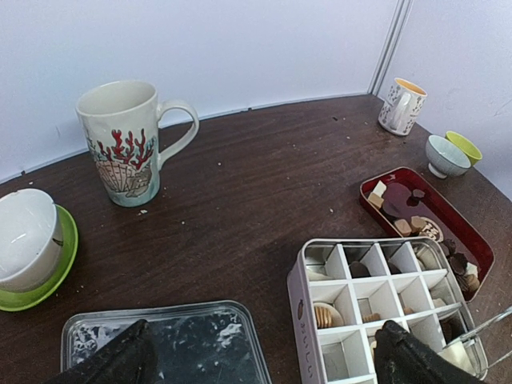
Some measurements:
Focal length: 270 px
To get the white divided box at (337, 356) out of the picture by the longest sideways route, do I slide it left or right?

left

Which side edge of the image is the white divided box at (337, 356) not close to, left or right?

left

